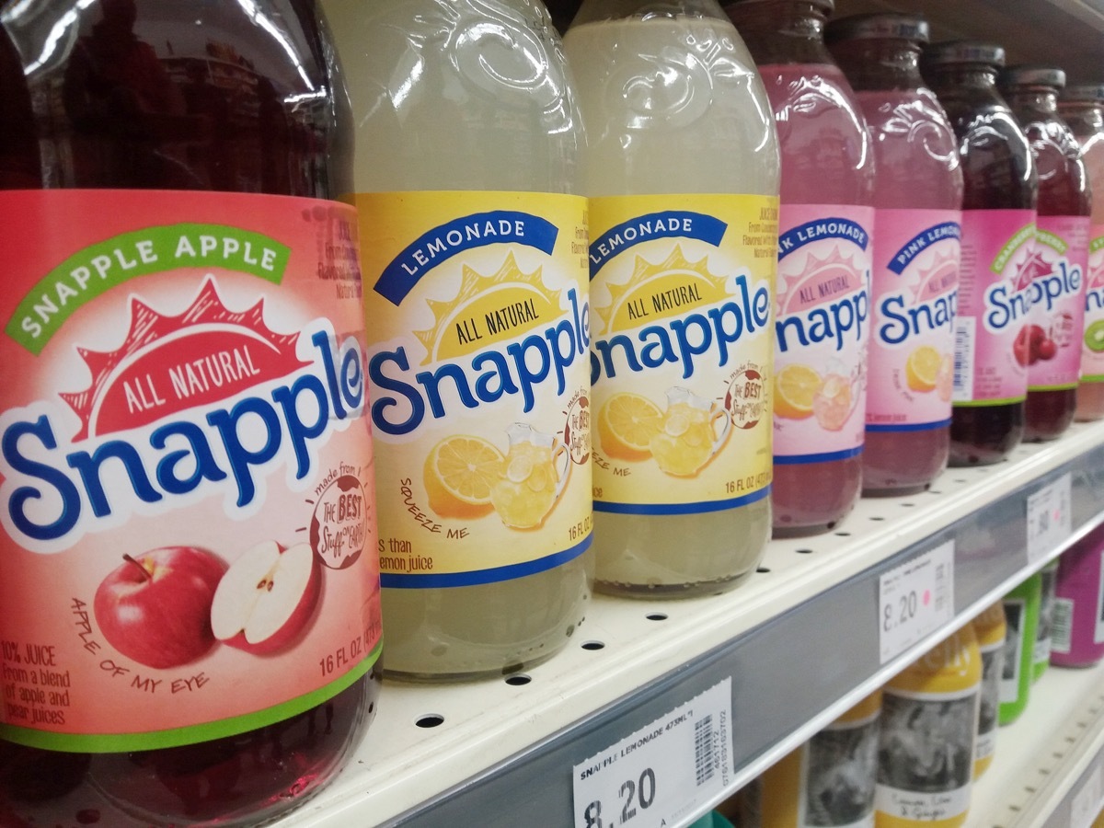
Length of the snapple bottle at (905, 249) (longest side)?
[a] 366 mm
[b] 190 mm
[b]
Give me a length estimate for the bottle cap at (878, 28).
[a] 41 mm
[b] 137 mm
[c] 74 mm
[a]
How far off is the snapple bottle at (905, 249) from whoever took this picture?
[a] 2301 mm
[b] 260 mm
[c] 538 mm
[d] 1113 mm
[c]
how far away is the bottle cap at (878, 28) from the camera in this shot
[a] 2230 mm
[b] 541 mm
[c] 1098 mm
[b]
